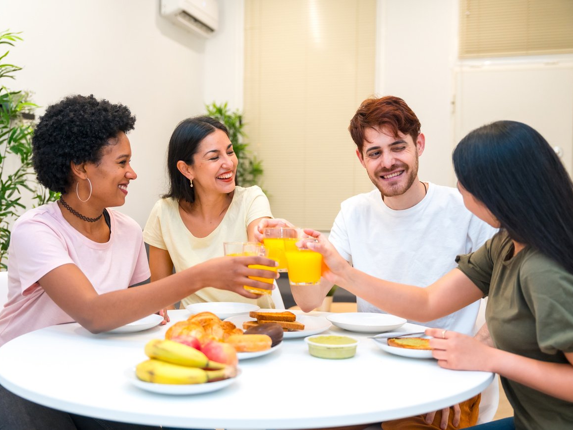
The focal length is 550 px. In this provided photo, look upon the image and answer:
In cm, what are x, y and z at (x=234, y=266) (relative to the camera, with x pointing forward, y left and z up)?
(135, 13, -12)

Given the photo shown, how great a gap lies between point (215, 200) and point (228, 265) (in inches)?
44.9

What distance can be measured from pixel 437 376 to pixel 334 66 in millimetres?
4992

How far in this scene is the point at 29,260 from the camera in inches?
59.9

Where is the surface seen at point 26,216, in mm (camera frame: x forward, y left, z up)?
(1643, 781, -6)

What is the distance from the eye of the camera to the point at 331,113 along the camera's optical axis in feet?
19.0

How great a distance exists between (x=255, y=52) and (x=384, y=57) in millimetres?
1422

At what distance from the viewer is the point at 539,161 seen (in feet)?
3.91

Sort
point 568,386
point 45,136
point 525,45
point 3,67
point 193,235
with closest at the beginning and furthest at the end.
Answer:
point 568,386 → point 45,136 → point 193,235 → point 3,67 → point 525,45

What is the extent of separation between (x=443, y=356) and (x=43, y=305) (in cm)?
116

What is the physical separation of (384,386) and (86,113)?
130 cm

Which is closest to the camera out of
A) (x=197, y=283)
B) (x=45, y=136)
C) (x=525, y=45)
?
(x=197, y=283)

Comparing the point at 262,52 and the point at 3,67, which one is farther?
the point at 262,52

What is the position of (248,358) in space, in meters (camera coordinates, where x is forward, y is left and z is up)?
(1.24, 0.09, -0.32)

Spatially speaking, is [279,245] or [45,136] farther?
[45,136]

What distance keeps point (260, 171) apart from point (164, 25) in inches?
68.6

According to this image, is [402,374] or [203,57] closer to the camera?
[402,374]

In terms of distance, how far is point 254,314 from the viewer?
1579mm

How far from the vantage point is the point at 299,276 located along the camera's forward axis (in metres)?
1.51

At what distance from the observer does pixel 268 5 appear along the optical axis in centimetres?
595

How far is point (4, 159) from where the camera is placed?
10.9 ft

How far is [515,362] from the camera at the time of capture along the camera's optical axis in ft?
3.86

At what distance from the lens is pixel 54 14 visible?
3.86 meters
